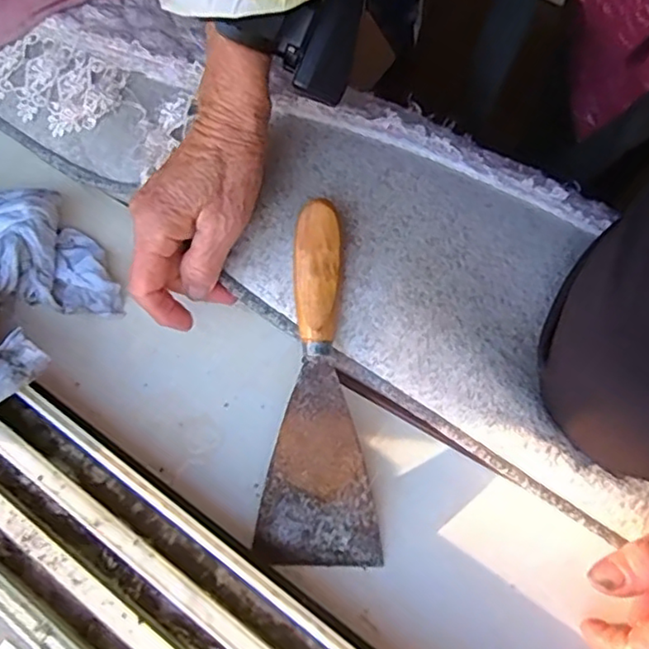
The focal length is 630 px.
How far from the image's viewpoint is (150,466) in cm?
37.2

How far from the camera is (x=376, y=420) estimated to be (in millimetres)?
387

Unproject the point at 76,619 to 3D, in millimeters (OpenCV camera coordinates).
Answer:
(-126, 150, 319)

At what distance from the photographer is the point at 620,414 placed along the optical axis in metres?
0.312

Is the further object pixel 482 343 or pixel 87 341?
pixel 87 341

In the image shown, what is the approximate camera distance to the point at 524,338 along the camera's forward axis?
380 mm

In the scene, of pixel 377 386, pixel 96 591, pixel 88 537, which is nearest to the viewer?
pixel 96 591

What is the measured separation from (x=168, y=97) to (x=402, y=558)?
0.332 metres

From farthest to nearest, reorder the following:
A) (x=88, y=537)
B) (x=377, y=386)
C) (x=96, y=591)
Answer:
(x=377, y=386), (x=88, y=537), (x=96, y=591)

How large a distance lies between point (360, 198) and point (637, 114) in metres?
0.166

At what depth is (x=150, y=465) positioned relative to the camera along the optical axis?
372 mm

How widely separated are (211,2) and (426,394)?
23.1 cm

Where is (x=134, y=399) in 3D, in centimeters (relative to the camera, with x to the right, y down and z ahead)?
(-11.9, 4.6, 38.9)

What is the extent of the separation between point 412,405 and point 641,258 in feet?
0.456

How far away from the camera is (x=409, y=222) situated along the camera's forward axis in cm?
38.8

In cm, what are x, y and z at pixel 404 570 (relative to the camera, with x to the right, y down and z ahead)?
(4.3, 13.4, 35.5)

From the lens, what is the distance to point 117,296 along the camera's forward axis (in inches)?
16.10

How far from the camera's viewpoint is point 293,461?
1.168 ft

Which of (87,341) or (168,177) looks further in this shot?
(87,341)

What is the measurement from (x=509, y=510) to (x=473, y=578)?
0.140 feet

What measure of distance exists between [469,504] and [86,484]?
21.5cm

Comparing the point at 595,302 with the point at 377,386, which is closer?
the point at 595,302

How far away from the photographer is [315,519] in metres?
0.354
